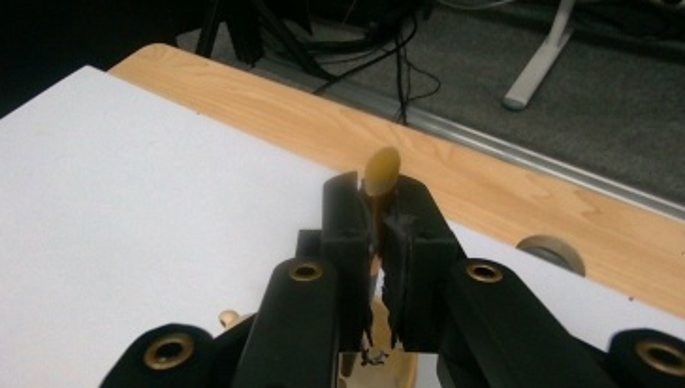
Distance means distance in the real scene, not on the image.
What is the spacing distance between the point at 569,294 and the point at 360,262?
0.25 meters

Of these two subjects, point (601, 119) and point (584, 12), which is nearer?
point (601, 119)

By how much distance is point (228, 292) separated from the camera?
29.0 cm

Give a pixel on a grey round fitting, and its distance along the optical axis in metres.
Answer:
(556, 251), 0.315 metres

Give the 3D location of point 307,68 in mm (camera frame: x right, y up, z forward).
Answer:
(-126, 449, 1460)

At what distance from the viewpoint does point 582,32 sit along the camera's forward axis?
1535 millimetres

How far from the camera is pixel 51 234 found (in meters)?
0.33

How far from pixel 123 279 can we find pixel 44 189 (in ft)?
0.47

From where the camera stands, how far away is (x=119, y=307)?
0.947 ft

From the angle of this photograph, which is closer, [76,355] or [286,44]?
[76,355]

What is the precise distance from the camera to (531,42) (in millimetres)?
1522

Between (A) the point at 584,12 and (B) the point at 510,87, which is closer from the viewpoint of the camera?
(B) the point at 510,87

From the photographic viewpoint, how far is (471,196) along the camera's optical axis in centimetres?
35.4

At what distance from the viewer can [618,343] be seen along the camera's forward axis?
5.7cm

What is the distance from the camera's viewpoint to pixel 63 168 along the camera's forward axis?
381 mm

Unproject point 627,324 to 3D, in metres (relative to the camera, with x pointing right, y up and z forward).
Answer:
(0.178, -0.082, 0.260)

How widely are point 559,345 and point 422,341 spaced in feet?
0.10
